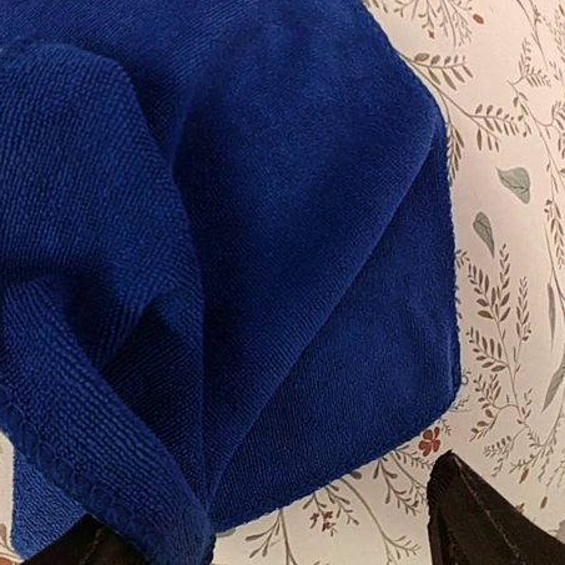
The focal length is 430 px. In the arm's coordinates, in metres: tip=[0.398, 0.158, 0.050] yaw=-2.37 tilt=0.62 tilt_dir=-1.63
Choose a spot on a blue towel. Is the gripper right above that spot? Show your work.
Blue towel: pixel (172, 235)
Going straight down, the gripper lands at: (249, 433)
Gap right in the picture ~ -0.023 m
Gap up in the picture ~ 0.059 m
Picture right, in the arm's axes = (cos(yaw), sin(yaw)) = (cos(-2.37), sin(-2.37)) = (-0.717, -0.697)
Picture up, in the arm's axes = (-sin(yaw), cos(yaw)) = (0.697, -0.717)
Move = gap right * picture right + gap up * picture up = -0.023 * (-0.717, -0.697) + 0.059 * (0.697, -0.717) = (0.058, -0.026) m
Goal = tip + move = (0.398, 0.158) + (0.058, -0.026) = (0.456, 0.132) m
Distance to move = sqrt(0.058**2 + (-0.026)**2) = 0.064 m
Lined up (within 0.02 m)? 0.064 >= 0.02, so no
